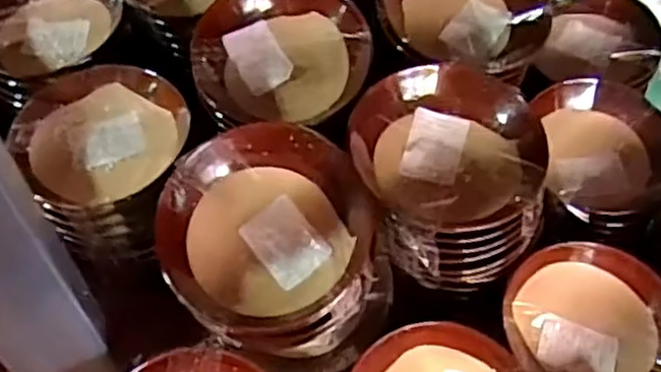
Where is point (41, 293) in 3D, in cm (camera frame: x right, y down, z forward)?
(-21.0, 7.8, 51.2)

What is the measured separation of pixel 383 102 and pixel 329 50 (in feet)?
0.345

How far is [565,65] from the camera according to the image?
2.595 ft

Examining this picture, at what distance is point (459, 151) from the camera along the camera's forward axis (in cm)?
61.9

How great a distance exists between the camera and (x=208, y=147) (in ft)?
1.834

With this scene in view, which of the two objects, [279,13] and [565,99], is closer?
[279,13]

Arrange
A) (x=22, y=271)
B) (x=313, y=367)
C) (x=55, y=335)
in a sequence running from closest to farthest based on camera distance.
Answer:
(x=22, y=271)
(x=55, y=335)
(x=313, y=367)

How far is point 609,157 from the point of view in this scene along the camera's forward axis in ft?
2.400

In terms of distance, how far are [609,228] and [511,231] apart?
0.675 feet

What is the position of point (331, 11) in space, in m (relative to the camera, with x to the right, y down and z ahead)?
(0.000, -0.164, 0.663)

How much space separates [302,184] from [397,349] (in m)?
0.165

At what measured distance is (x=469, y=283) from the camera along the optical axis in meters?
0.670

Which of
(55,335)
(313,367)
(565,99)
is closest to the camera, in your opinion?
(55,335)

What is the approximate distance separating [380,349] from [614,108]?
0.382 metres

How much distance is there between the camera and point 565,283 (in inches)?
26.56

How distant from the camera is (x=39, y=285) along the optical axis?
1.656 ft

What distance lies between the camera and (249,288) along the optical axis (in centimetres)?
53.5

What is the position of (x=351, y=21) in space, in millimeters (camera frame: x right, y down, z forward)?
(19, -153, 660)

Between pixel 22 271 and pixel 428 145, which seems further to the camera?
pixel 428 145

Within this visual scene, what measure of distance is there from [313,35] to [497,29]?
18.4cm

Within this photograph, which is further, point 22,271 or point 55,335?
point 55,335

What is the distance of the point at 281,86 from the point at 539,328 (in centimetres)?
32.7

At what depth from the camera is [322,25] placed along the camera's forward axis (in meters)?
0.668
